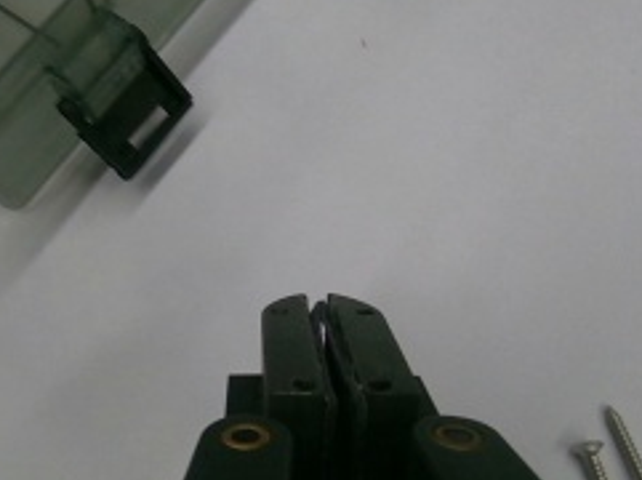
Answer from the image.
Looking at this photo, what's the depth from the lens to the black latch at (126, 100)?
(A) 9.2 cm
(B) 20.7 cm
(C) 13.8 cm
C
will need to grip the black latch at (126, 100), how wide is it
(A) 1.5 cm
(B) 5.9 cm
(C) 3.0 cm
C
